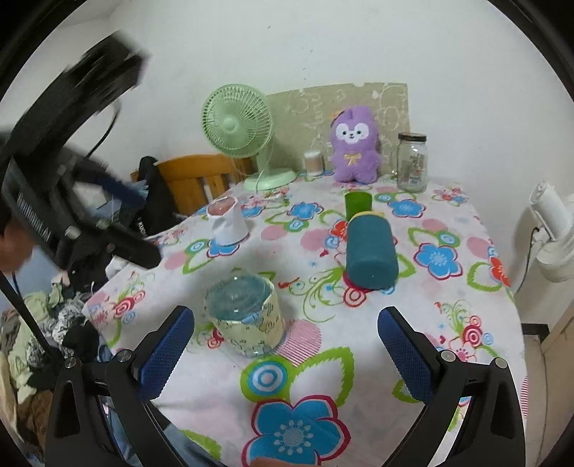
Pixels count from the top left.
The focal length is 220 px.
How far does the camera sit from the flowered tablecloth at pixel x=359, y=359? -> Around 18.4 centimetres.
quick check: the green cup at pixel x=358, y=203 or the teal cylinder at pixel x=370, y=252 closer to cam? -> The teal cylinder.
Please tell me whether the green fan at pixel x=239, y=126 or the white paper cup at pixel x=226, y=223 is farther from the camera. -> The green fan.
